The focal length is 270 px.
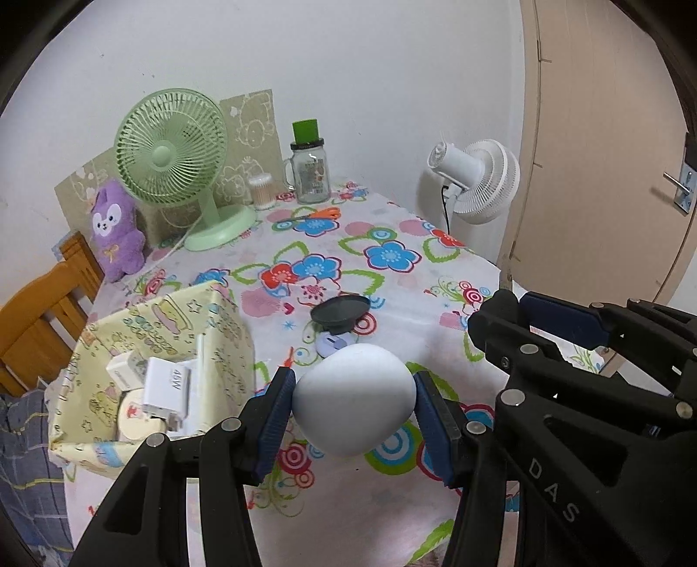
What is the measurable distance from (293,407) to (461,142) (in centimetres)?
102.3

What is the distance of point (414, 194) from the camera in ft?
2.786

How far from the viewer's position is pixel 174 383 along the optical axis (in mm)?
218

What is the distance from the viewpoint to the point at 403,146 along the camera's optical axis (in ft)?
2.334

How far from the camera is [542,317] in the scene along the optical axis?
4.52 inches

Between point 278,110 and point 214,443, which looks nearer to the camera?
point 214,443

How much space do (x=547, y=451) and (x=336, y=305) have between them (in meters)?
0.266

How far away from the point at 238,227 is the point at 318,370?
1.523ft

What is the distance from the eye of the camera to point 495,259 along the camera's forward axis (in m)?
1.346

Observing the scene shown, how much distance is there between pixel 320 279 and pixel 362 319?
9.6 cm

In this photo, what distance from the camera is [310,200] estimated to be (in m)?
0.549

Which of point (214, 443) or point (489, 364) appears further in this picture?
point (489, 364)

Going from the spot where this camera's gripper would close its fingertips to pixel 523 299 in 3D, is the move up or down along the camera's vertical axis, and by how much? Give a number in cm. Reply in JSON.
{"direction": "up", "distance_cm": 3.7}

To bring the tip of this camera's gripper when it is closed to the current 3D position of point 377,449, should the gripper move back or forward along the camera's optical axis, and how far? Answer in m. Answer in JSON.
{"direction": "forward", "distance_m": 0.068}

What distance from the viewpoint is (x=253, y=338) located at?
0.967 feet

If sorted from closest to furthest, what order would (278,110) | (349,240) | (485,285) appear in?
(485,285) < (349,240) < (278,110)

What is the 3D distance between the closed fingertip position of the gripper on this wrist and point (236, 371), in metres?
0.121

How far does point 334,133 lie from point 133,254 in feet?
1.878

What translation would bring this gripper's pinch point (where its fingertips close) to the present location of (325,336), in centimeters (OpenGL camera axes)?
(-2.7, 0.1, -14.9)

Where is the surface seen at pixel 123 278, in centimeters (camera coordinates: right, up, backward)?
(-51.3, 6.0, -43.9)

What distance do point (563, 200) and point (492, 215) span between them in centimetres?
54.3

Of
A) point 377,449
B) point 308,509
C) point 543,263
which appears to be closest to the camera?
point 308,509

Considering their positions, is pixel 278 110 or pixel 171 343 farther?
pixel 278 110

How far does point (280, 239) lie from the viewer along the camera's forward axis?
1.483ft

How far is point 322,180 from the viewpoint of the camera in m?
0.525

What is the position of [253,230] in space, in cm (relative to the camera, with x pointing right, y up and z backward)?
(-19.4, 14.8, -49.3)

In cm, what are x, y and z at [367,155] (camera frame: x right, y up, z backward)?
(4.6, 42.9, -68.2)
